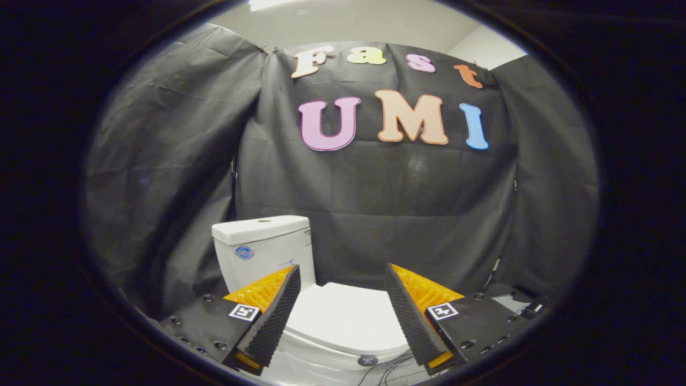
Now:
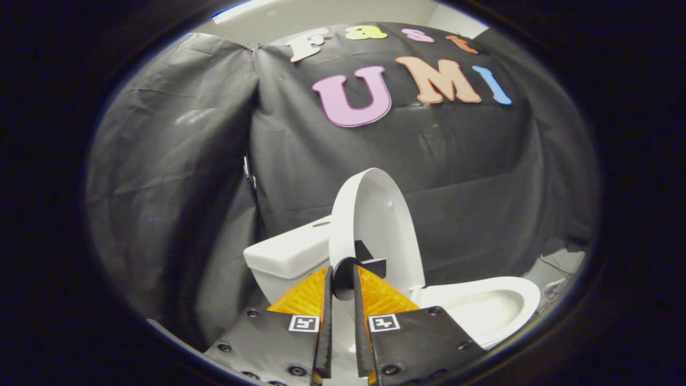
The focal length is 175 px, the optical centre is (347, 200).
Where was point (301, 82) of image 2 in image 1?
[292, 100]
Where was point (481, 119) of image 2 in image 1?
[440, 161]
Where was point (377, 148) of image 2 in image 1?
[334, 172]
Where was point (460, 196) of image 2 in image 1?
[393, 224]
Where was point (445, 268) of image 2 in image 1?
[371, 281]
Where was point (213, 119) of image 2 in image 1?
[214, 124]
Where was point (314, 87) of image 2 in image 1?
[299, 108]
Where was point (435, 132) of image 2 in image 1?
[391, 167]
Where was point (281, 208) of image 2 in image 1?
[249, 202]
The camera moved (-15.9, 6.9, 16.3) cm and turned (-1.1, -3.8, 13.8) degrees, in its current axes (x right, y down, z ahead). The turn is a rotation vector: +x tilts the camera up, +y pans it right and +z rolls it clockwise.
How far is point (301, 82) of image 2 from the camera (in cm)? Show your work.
Match in image 1: (292, 100)
Lens distortion: too large to triangulate
Depth ≈ 59.5 cm
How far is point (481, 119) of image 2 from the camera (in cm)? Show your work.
Match in image 1: (440, 161)
Lens distortion: too large to triangulate
Depth ≈ 50.0 cm
